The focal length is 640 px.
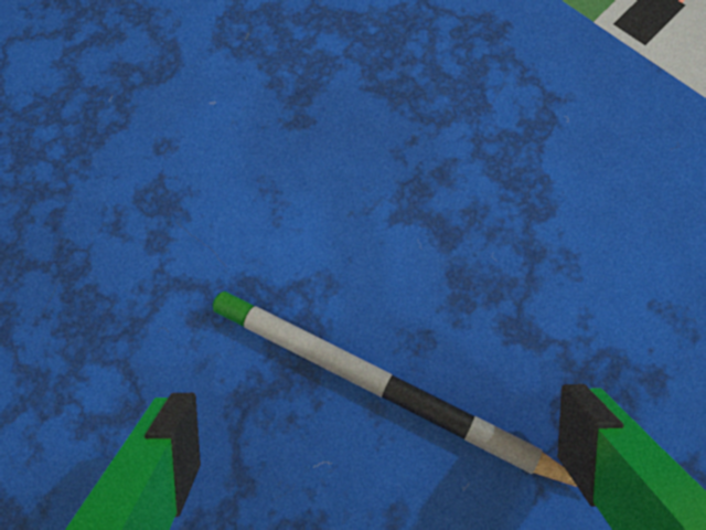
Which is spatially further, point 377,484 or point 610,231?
point 610,231

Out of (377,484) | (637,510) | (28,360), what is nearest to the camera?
(637,510)

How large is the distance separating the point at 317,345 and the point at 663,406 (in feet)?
0.34

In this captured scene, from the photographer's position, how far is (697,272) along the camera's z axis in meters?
0.20

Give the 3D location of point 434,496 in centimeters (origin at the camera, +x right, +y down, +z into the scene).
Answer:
(2.3, 6.7, 18.4)

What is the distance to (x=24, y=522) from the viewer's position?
190 millimetres

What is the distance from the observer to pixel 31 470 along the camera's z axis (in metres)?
0.20

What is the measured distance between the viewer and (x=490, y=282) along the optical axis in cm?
20.5

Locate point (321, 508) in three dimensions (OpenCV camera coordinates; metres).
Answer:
(-0.009, 0.070, 0.185)

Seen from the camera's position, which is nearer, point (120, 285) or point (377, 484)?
point (377, 484)

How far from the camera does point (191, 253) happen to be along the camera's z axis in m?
0.21

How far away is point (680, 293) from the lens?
19.9 cm

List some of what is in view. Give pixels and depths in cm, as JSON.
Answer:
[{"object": "pen", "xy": [391, 388], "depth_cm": 18.8}]

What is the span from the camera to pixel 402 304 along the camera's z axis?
204 mm

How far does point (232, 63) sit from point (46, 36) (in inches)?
3.01

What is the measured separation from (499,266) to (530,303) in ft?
0.05

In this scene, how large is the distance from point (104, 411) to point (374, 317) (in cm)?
8.9

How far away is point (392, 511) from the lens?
18.4 cm
